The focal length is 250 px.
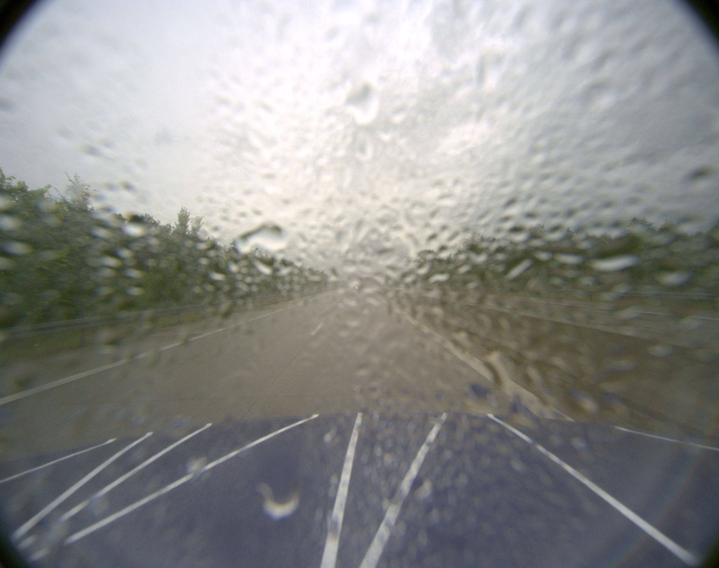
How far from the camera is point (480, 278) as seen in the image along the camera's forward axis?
3924 cm

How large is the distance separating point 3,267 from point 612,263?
33.1 meters

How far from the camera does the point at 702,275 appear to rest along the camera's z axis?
46.8 feet

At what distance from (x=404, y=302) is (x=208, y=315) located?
13005mm

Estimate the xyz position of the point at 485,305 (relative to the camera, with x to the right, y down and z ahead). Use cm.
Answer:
(906, 133, 1839)

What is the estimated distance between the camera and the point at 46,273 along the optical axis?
8.02 metres

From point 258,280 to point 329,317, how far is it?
17.8 metres

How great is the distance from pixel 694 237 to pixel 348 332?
821 inches

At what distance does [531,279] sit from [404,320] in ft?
82.0

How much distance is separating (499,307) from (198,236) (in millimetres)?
20807

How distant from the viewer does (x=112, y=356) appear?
21.4 feet

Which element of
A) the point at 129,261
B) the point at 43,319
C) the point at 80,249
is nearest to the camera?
the point at 43,319

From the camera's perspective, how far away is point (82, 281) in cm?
1015

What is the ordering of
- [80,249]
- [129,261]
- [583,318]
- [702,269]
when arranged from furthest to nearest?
[702,269] → [129,261] → [583,318] → [80,249]

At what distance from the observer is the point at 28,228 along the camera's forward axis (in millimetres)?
8757

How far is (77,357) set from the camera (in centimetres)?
666

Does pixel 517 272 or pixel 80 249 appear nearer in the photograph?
pixel 80 249

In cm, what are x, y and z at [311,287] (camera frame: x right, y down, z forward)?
(-1062, 20, 5426)

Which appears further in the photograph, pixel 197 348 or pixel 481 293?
pixel 481 293

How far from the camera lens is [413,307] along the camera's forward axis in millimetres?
15151

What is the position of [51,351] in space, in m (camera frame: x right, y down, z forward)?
(-9.46, 1.96, 7.72)

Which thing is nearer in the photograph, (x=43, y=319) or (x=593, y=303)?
(x=43, y=319)

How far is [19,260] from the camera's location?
8184 mm
